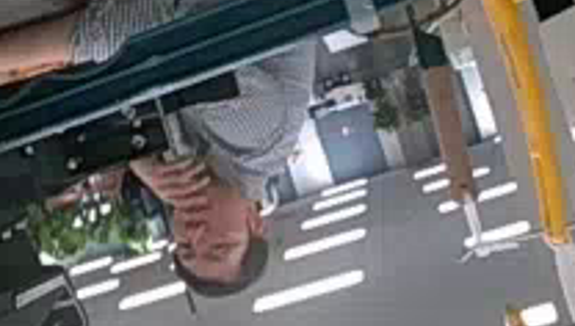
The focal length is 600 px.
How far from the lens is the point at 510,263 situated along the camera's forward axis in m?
4.297

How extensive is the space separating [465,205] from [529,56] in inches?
7.76

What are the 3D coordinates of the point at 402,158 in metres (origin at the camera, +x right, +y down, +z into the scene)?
(1.348, -0.053, 6.977)

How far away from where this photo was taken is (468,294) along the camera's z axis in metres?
4.153

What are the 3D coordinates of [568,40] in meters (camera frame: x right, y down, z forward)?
(0.172, -0.075, 0.354)

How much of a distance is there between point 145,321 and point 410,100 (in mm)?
3987

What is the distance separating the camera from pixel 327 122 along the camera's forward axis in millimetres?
7192

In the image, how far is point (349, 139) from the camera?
711.2 centimetres

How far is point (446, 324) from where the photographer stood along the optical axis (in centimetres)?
392.2

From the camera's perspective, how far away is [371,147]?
7065 mm

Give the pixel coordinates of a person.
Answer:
(217, 106)

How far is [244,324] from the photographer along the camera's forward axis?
5069 mm

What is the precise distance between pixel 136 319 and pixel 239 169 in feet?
16.929

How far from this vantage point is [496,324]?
3.690 metres
